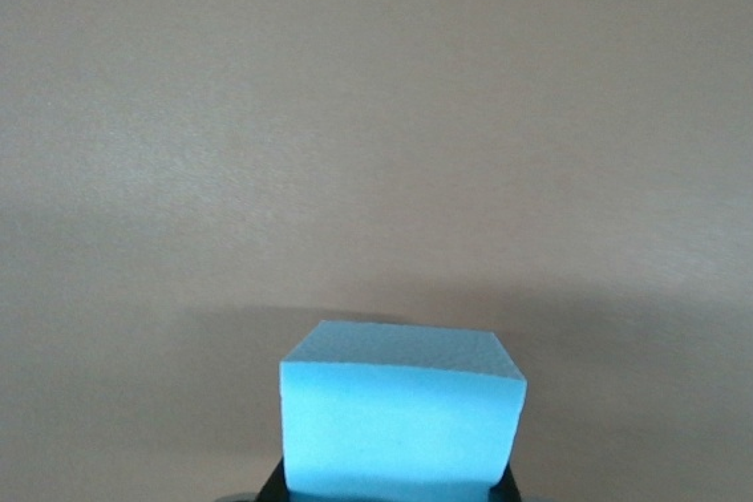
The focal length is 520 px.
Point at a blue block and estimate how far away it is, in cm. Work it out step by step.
Position in the image: (403, 413)
Opposite edges: (285, 455), (502, 470)
Span in the image = sqrt((502 - 285)^2 + (470 - 455)^2) = 218 px
True span ≈ 5.4 cm
Distance = focal length * true span / span in the image = 520 * 5.4 / 218 = 12.9 cm
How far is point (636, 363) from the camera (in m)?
0.236
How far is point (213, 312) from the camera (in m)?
0.222
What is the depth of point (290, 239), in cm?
22.2
